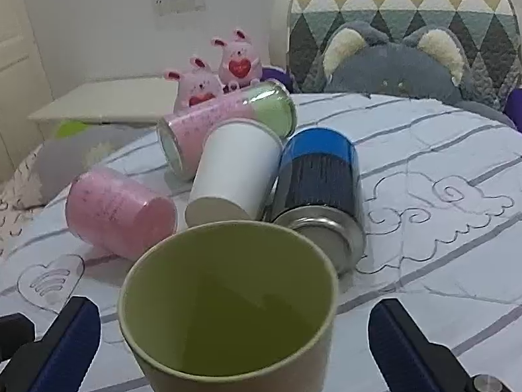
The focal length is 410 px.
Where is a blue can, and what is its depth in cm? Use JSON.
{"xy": [318, 201], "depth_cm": 24.4}
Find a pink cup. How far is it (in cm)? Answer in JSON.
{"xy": [116, 213], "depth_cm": 28.5}
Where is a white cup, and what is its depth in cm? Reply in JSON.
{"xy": [241, 151], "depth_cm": 31.3}
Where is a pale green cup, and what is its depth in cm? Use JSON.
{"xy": [226, 312], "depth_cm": 18.2}
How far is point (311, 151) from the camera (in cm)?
29.3
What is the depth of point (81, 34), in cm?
169.9
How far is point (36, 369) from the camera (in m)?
0.077
